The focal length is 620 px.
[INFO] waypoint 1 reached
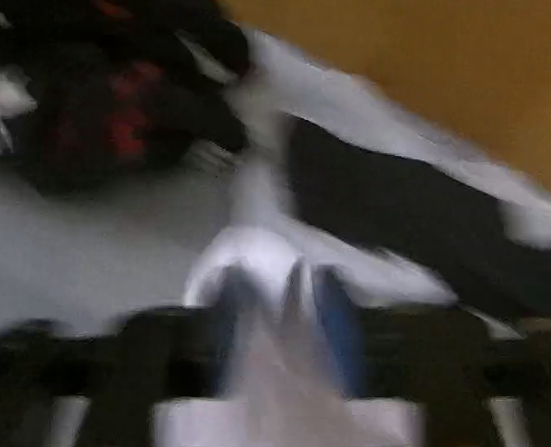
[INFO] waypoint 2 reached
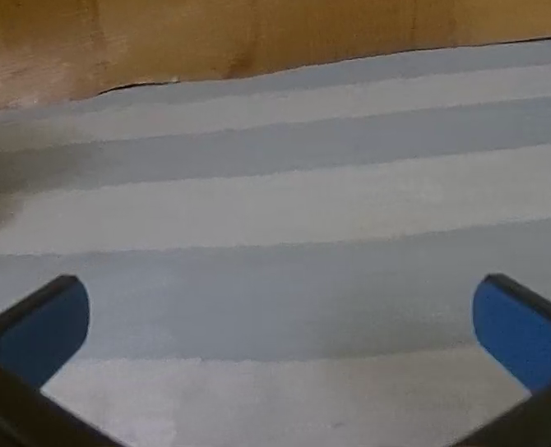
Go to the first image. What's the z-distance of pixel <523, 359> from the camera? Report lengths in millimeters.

85

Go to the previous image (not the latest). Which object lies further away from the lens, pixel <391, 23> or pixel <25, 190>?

pixel <391, 23>

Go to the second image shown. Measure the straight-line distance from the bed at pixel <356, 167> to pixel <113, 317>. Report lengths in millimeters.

130

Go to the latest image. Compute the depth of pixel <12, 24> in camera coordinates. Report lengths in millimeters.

440

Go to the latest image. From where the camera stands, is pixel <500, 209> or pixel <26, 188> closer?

pixel <500, 209>

